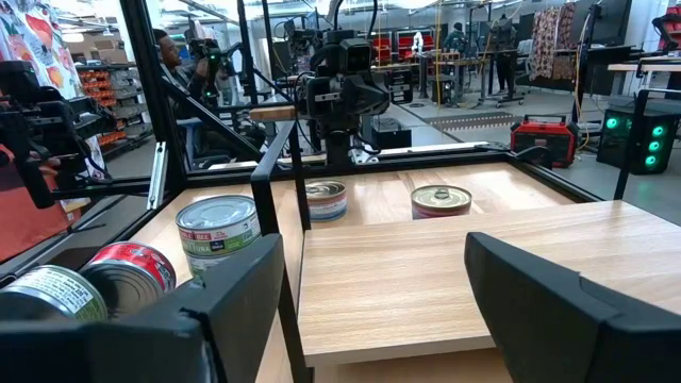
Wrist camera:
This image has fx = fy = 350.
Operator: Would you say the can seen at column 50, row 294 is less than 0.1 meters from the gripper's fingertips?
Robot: No
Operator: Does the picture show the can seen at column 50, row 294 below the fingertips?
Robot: Yes.
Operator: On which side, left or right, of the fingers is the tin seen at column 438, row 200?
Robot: The answer is right.
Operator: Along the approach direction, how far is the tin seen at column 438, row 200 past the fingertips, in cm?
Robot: Roughly 35.9 centimeters ahead of the tips.
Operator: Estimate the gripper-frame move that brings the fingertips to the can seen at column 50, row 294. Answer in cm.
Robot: You'd move 25.5 centimeters to the left, 12.5 centimeters down and 14.3 centimeters forward.
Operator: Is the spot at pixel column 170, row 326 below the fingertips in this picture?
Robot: Yes.
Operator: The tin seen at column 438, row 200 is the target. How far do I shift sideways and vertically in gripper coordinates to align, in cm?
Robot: The sideways and vertical offset from the gripper's axis to the tin seen at column 438, row 200 is 12.5 centimeters to the right and 12.7 centimeters down.
